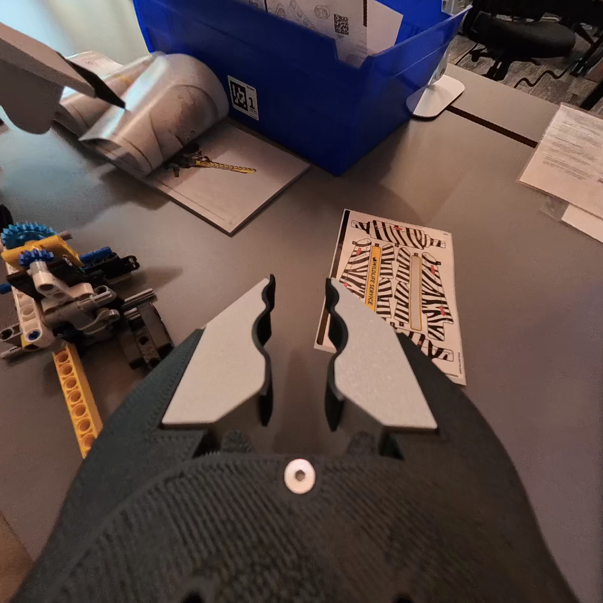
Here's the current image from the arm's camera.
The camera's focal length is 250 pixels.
Okay, the half-built lego model @ column 62, row 293 versus the blue bin @ column 310, row 85: which one's closer to the camera? Tell me briefly.
The half-built lego model is closer.
Tell me the distance between the camera and the grey table @ column 489, row 326. Tell me briefly.
Depth: 19.9 cm.
Is the surface at column 496, row 215 nearer the camera than the surface at column 209, row 299 is?
no
Which one is farther, camera-wise: the instruction booklet @ column 212, row 186 or the surface at column 22, row 509? Tell me briefly.
The instruction booklet @ column 212, row 186 is the farther one.
Give the depth of the surface at column 301, row 409 relative to the camera. Tell me briefly.
It's roughly 15.7 cm from the lens.
Depth reading at the surface at column 12, row 323? Tell me briefly.
Estimated at 16.4 cm.
Depth to the surface at column 223, row 87, please. Tell me briefly.
Its depth is about 27.9 cm.
